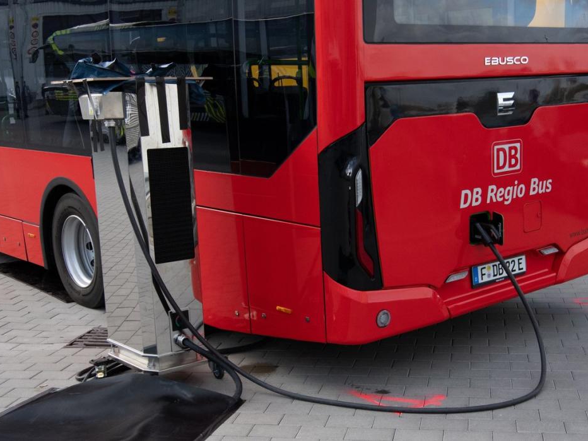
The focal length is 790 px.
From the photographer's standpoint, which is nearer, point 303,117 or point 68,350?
point 303,117

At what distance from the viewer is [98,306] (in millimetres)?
7082

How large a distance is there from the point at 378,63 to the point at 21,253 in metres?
4.79

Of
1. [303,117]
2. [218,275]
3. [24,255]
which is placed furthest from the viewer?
[24,255]

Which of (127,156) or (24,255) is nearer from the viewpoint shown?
(127,156)

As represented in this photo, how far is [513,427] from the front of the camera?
428cm

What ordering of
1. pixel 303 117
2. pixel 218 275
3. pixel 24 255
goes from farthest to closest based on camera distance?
pixel 24 255, pixel 218 275, pixel 303 117

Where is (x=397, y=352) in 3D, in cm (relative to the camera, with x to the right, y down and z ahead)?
(74, 94, 559)

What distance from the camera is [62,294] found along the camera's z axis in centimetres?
759

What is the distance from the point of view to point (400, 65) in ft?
14.8

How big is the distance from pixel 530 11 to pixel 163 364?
332cm

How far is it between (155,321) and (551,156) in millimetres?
2902

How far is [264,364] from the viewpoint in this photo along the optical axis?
5454 millimetres

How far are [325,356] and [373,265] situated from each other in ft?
3.95

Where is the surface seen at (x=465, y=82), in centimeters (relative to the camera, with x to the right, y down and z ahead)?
(107, -86, 484)

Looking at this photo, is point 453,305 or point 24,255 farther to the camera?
point 24,255

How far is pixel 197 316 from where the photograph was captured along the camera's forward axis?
16.6 ft

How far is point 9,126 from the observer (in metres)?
7.60

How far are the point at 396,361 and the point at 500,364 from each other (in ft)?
2.31

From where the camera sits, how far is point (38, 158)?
7143mm

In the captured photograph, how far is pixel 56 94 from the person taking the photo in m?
6.76

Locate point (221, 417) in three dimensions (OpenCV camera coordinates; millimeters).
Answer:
(-423, 1150, 4598)

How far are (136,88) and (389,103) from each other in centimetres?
147
